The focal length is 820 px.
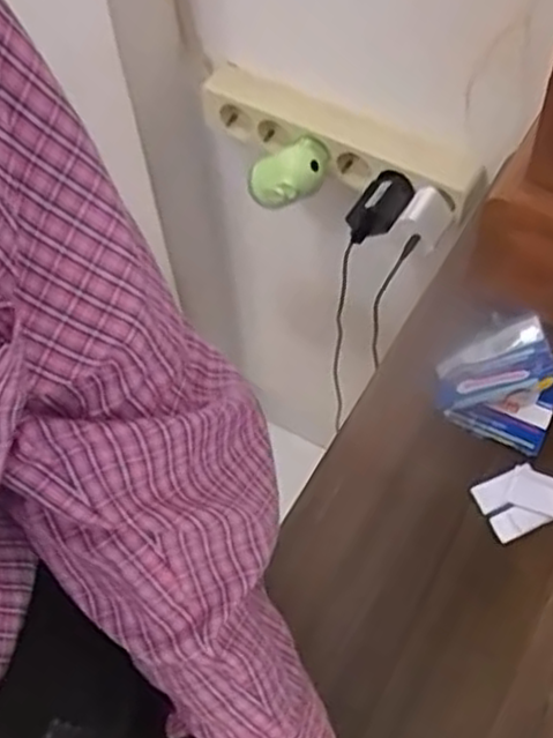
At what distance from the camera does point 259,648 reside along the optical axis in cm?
38.4

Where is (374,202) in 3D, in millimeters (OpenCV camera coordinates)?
(95, -157, 796)

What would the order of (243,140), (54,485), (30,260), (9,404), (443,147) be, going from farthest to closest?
(243,140)
(443,147)
(54,485)
(30,260)
(9,404)

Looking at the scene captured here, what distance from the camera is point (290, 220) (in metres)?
0.99

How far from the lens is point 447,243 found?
854mm

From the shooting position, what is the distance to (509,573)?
51.0 centimetres

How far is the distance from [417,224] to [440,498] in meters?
0.34

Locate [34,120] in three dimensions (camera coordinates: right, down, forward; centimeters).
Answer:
(-8.0, -8.2, 28.6)

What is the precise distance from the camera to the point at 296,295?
3.460 ft

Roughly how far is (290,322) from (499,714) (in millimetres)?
679

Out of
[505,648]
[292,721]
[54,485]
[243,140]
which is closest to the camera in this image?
[54,485]

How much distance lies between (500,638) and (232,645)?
206mm

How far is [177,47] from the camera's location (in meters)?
0.86

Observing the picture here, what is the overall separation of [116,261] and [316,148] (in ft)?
1.78

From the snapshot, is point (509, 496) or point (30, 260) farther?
point (509, 496)

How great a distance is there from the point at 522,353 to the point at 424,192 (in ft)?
0.90

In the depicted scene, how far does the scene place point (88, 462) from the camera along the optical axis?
33.8cm

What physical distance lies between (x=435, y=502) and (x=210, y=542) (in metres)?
0.22

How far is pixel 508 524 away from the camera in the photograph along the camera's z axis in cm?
52.4

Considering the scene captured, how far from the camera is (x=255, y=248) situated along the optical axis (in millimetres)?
1055

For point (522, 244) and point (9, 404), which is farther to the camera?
point (522, 244)

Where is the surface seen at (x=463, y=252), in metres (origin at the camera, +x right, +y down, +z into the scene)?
(0.134, -0.082, 0.586)

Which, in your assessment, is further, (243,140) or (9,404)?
(243,140)
